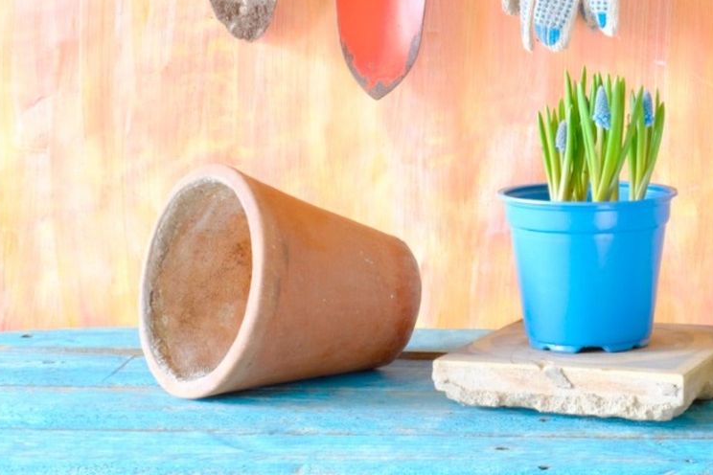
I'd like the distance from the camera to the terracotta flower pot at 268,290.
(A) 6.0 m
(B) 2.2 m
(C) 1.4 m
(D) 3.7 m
(C)
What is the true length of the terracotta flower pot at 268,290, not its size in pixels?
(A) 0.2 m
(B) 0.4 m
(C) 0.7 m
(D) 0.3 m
(A)
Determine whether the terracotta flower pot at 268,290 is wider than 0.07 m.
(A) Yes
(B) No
(A)
